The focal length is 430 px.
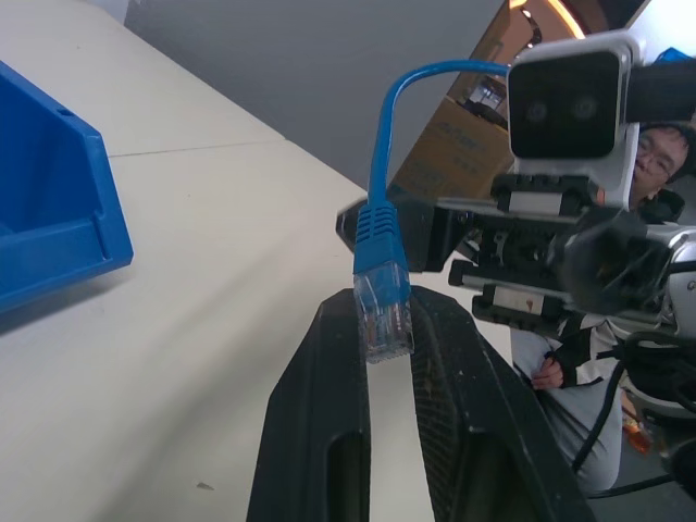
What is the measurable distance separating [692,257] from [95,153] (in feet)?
0.916

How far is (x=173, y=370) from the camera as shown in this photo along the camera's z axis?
0.212m

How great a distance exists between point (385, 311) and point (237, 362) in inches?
6.82

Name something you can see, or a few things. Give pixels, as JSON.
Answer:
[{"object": "cable", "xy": [384, 234]}]

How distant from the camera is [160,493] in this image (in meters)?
0.164

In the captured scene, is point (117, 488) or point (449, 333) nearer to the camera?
point (449, 333)

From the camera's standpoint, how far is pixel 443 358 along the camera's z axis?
0.224ft

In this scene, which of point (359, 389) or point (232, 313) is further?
point (232, 313)

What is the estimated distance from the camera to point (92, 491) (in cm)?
15.3

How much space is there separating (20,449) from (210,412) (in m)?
0.074

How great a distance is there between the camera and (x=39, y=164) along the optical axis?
21.0cm

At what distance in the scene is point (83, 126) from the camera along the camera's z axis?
0.203 m

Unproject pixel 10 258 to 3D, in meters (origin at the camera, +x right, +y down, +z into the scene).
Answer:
(-0.133, -0.002, 0.167)

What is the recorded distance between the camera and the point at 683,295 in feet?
0.662

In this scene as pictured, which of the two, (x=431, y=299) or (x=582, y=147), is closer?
(x=431, y=299)

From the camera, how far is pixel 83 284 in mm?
223

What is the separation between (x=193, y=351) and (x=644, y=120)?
0.228 m

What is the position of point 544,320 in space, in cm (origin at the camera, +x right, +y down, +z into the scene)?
(8.0, 2.3, 17.4)
